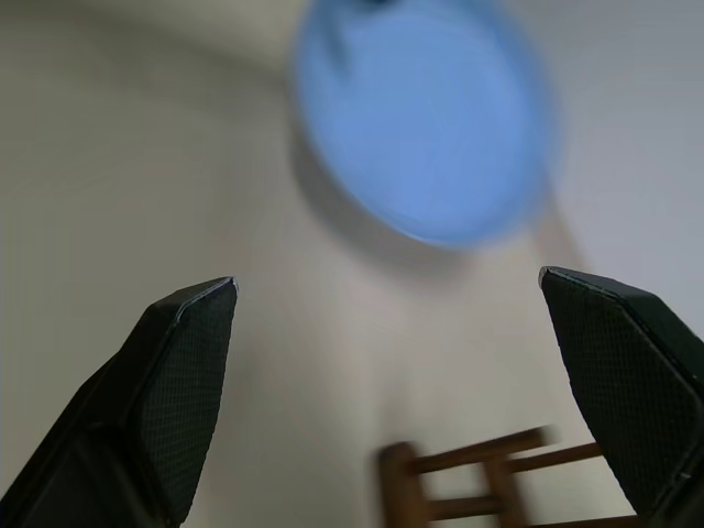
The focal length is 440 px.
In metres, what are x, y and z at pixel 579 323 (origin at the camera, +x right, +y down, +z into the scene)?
(0.046, 0.012, 0.086)

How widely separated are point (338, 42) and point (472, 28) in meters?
0.112

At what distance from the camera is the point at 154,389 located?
6.1 cm

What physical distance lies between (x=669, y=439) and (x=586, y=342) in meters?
0.023

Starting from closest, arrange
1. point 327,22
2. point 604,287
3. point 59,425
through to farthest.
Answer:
point 59,425 → point 604,287 → point 327,22

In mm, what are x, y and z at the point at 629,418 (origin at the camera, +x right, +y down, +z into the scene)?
(46, 25, 70)

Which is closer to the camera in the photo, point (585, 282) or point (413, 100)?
point (585, 282)

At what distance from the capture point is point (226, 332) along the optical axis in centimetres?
9.4

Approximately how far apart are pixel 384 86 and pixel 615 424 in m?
0.252

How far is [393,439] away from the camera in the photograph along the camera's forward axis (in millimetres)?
247

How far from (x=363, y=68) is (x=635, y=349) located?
0.818 feet

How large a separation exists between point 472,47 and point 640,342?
299mm

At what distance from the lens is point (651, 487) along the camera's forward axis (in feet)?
0.214

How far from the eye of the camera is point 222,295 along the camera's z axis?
9.3 centimetres

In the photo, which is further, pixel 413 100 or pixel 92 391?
pixel 413 100

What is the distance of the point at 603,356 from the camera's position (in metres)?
0.078

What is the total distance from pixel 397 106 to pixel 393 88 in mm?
12

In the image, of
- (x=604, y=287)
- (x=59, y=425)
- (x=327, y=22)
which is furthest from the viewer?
(x=327, y=22)

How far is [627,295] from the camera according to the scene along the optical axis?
0.248 feet

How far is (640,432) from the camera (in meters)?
0.068

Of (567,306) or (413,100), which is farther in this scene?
(413,100)

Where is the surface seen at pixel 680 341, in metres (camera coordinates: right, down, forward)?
(0.051, 0.012, 0.065)

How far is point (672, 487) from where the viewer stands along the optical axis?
0.202ft
